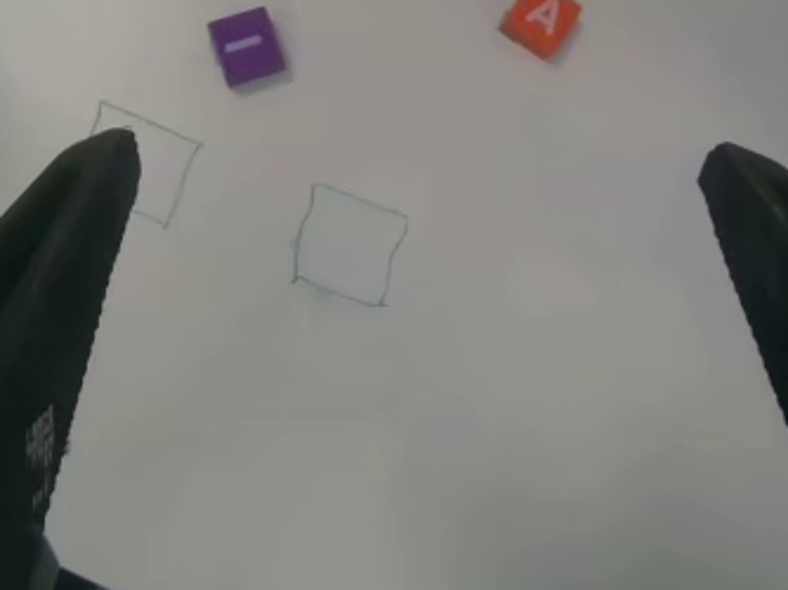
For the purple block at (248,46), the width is 3.0 cm.
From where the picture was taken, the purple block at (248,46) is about 36.6 cm away.
